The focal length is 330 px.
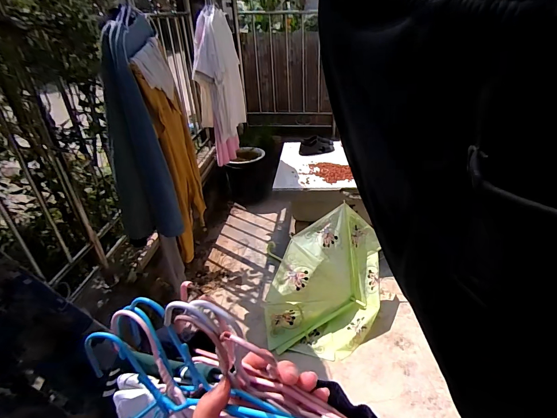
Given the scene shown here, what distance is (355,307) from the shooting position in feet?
5.760

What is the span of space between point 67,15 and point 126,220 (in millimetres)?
741

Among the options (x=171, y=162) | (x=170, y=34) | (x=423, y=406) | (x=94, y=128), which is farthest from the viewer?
(x=170, y=34)

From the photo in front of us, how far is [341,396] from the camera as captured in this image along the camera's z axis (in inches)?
12.37

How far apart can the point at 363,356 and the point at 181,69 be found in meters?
2.302

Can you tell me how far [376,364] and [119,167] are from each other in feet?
4.472

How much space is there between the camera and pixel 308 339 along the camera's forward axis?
165.5 cm

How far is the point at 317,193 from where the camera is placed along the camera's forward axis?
77.55 inches

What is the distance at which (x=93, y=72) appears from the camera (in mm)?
1237

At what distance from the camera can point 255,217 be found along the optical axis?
269.6cm

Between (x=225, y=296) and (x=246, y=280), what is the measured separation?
0.581ft

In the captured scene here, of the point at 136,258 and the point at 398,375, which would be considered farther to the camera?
the point at 136,258

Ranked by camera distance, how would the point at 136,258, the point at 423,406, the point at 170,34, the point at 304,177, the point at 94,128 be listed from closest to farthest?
the point at 423,406 < the point at 94,128 < the point at 136,258 < the point at 304,177 < the point at 170,34

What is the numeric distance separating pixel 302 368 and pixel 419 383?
0.535 meters

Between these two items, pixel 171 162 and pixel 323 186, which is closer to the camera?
pixel 171 162

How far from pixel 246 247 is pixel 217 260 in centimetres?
22.6

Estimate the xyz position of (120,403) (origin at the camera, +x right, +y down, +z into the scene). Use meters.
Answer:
(-0.184, 0.229, 0.400)

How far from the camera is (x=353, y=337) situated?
1.633 metres

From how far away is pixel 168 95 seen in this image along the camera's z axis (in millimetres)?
1245

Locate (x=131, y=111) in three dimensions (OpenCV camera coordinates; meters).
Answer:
(-0.447, -0.297, 1.040)

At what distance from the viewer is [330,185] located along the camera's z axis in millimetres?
1957

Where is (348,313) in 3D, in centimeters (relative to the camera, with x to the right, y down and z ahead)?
(38.0, 56.3, 174.9)

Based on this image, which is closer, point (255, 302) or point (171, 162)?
point (171, 162)
